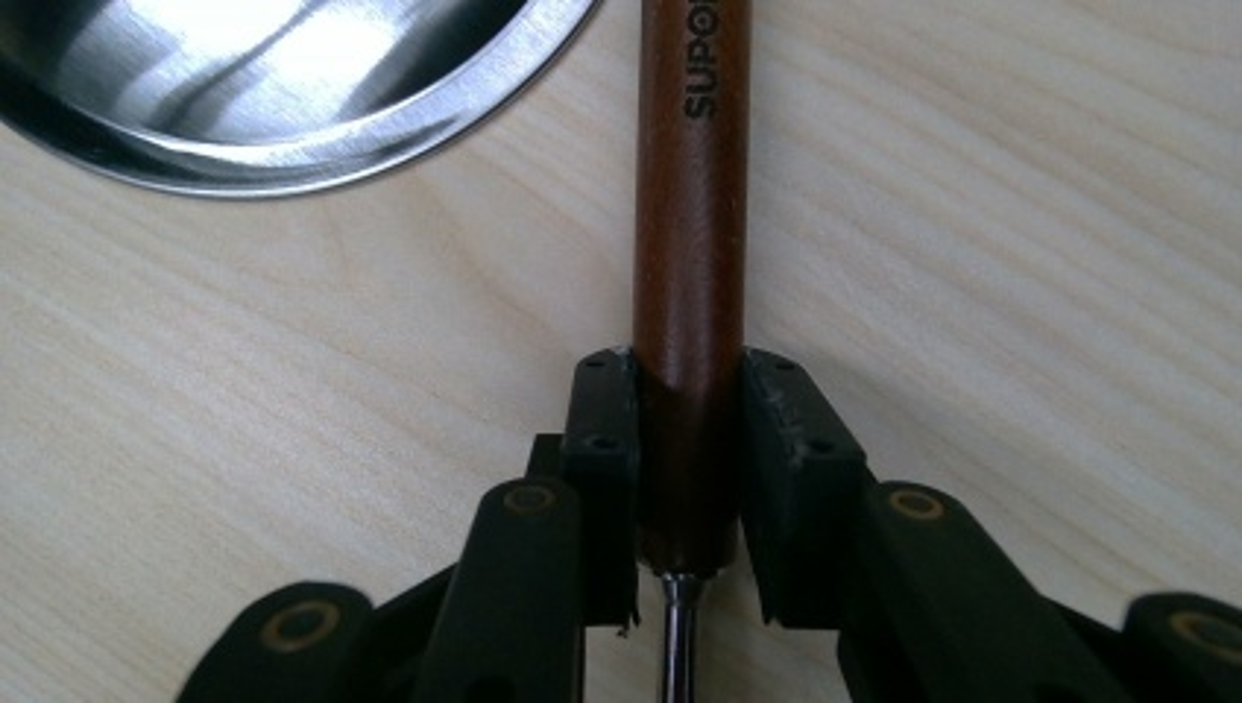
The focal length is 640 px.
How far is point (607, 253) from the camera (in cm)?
11.2
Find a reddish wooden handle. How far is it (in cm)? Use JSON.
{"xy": [695, 402], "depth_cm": 8.6}
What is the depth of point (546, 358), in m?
0.113
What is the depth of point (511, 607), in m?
0.055
